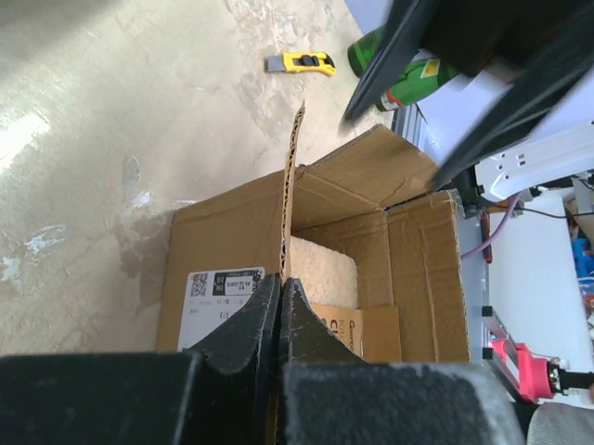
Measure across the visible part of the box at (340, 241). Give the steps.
True size ≈ 21.3 cm
Edge pixels: (171, 233), (458, 247)
Size in pixels = √((458 − 171)² + (247 − 233)²) = 287 px
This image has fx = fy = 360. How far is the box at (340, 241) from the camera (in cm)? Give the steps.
Depth = focal length × true size ÷ size in pixels = 360 × 21.3 ÷ 287 = 26.7 cm
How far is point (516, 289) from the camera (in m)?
2.512
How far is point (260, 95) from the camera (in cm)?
41.2
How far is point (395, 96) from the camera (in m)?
0.640
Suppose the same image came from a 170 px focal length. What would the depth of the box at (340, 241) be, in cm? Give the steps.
Depth = focal length × true size ÷ size in pixels = 170 × 21.3 ÷ 287 = 12.6 cm
